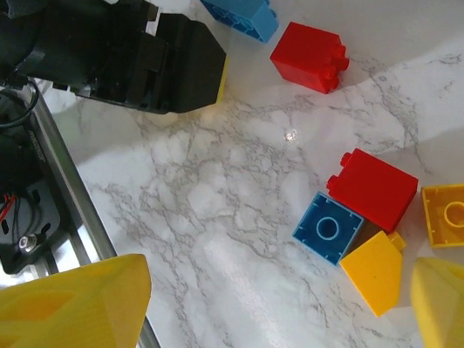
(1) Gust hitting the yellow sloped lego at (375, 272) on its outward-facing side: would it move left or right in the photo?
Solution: left
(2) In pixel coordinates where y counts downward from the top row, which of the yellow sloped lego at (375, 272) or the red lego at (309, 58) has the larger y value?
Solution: the yellow sloped lego
